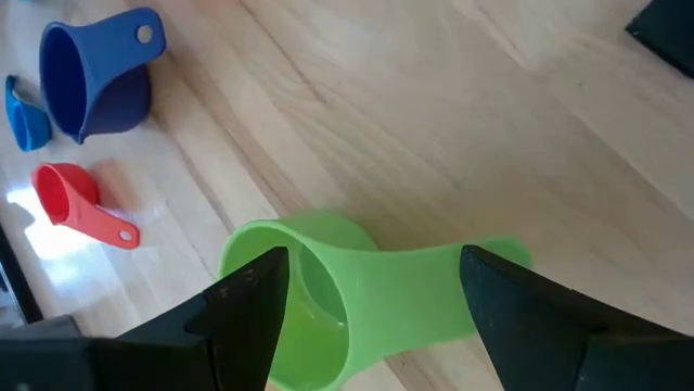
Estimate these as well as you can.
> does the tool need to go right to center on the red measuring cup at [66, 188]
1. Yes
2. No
2. No
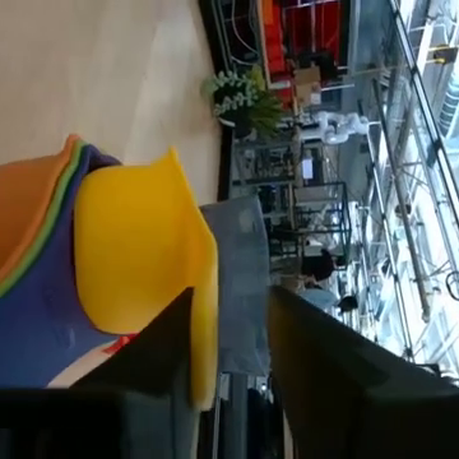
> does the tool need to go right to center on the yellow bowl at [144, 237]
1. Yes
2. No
2. No
